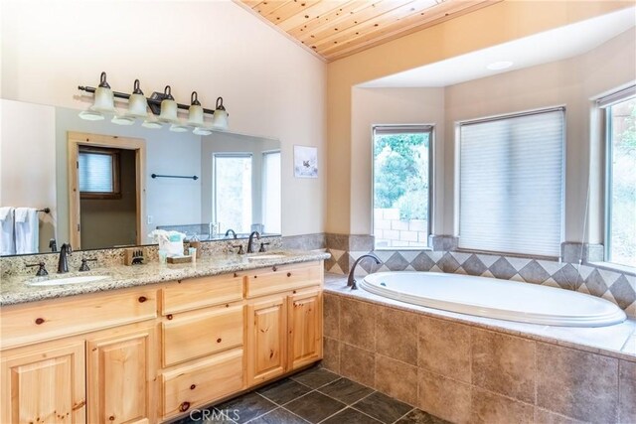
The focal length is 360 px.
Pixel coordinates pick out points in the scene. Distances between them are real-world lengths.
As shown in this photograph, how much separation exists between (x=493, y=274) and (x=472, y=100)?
155 centimetres

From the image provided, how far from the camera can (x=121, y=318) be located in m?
1.81

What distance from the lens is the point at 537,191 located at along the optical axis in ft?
9.80

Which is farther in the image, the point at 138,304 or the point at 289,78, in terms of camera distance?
the point at 289,78

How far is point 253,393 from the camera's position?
245 centimetres

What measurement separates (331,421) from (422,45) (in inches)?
111

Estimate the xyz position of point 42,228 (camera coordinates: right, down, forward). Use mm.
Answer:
(-1566, 96, 2068)

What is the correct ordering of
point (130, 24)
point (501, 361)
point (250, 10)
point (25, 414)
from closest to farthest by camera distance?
point (25, 414), point (501, 361), point (130, 24), point (250, 10)

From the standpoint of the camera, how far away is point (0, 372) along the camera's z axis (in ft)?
4.90

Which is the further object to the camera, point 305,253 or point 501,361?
point 305,253

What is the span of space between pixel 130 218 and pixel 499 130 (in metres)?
3.02

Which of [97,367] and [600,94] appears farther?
[600,94]

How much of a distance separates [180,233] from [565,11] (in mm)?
2841

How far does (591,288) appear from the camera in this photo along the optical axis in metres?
2.59

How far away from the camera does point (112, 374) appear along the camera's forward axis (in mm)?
1788

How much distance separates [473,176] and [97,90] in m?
3.01

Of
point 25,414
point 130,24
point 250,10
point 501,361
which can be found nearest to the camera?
point 25,414

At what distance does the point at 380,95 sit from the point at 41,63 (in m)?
2.59

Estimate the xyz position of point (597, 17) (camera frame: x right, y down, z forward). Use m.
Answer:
(1.68, -1.17, 2.19)

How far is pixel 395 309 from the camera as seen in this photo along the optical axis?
2.43 m

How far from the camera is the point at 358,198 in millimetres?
3518

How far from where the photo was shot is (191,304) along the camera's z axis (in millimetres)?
2074

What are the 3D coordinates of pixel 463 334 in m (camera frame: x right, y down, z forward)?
(0.85, 0.71, 2.12)
